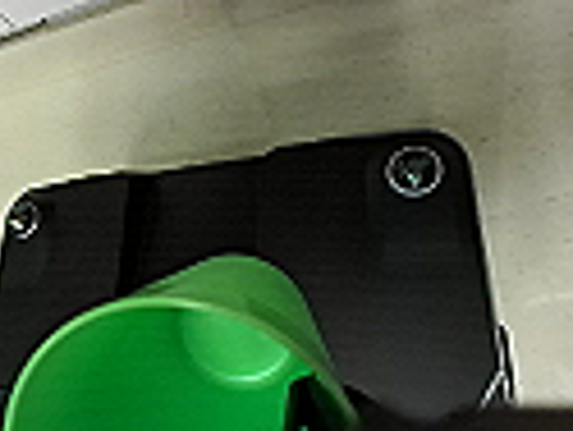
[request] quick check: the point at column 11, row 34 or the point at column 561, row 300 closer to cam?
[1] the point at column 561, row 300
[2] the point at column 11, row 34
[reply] [1]
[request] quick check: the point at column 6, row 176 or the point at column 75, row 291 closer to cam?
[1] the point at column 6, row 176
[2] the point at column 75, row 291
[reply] [2]
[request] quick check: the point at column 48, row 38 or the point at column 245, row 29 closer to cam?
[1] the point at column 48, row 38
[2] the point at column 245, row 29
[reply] [2]
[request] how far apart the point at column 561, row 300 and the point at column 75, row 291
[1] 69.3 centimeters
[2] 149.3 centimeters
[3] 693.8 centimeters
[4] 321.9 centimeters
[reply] [1]
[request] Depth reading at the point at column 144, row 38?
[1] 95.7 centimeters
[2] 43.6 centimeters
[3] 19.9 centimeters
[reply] [1]
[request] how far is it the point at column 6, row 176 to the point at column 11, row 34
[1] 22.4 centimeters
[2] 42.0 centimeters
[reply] [2]
